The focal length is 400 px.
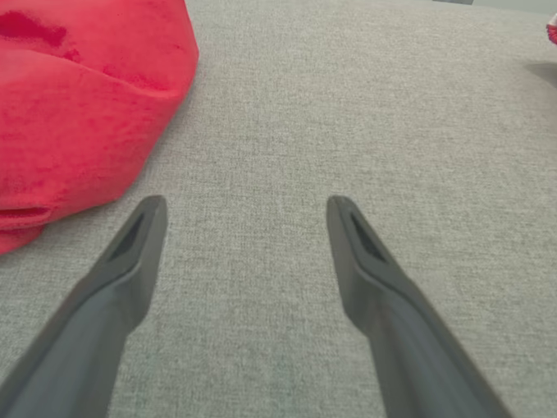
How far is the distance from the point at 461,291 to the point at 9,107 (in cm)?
19.2

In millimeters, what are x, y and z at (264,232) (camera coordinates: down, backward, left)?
(10, -177, 6)

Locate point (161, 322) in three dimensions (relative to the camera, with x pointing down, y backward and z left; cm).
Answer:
(4.2, -14.8, 4.4)

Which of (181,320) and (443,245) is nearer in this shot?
(181,320)

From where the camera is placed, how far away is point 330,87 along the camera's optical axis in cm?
25.1

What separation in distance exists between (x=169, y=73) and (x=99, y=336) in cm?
16.3

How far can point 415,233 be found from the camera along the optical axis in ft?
0.612

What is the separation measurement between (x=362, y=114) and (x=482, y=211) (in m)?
0.082

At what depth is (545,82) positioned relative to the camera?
0.287m

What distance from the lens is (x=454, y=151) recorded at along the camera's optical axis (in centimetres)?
22.5

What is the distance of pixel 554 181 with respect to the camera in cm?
21.8

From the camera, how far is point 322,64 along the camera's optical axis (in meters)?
0.270

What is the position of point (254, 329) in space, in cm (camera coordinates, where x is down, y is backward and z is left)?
(4.5, -15.1, 0.9)

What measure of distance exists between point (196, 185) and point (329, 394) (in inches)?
4.09

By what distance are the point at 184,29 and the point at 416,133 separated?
0.144 metres

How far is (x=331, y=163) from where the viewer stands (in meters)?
0.207

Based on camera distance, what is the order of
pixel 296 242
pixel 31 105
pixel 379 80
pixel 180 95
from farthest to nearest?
pixel 379 80 > pixel 180 95 > pixel 296 242 > pixel 31 105

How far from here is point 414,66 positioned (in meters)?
0.282

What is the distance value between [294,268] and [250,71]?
0.473 feet

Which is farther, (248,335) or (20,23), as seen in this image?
(20,23)

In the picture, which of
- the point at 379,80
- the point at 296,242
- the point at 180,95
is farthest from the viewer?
the point at 379,80

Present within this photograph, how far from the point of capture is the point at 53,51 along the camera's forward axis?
0.181 meters

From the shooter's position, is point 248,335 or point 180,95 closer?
point 248,335
